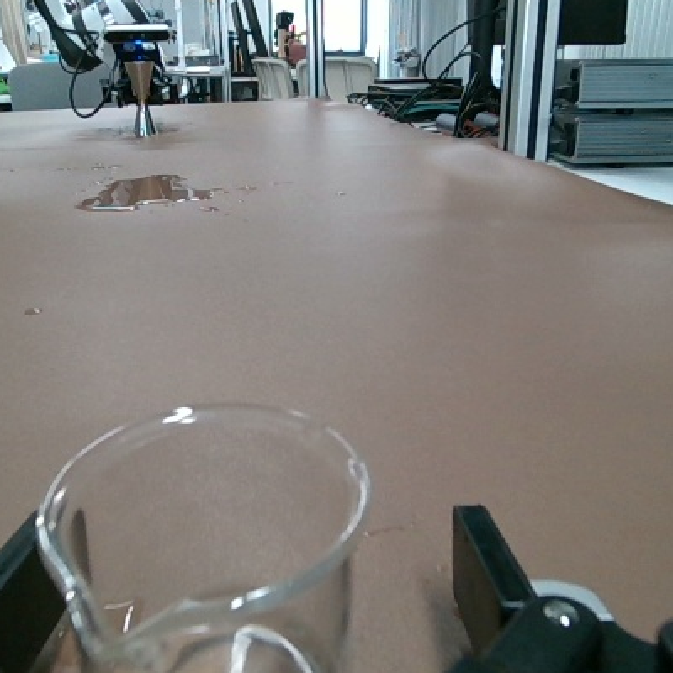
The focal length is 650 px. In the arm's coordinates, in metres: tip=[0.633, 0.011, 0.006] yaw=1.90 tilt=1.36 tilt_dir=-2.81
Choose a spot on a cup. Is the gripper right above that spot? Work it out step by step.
Cup: at (206, 535)
Spot straight below the gripper: (265, 552)
Offset right in the picture ~ -0.017 m
Offset up in the picture ~ 0.007 m
Picture right, in the arm's axes = (cos(yaw), sin(yaw)) = (cos(1.90), sin(1.90)) = (-0.323, 0.946)
Picture up, in the arm's axes = (-sin(yaw), cos(yaw)) = (-0.946, -0.323)
Move = offset right * picture right + offset up * picture up = -0.017 * (-0.323, 0.946) + 0.007 * (-0.946, -0.323) = (-0.001, -0.018) m
New position = tip + move = (0.633, 0.011) + (-0.001, -0.018) = (0.632, -0.007) m
Distance to move = sqrt((-0.001)**2 + (-0.018)**2) = 0.018 m
Lined up (within 0.02 m)? 0.018 < 0.02, so yes
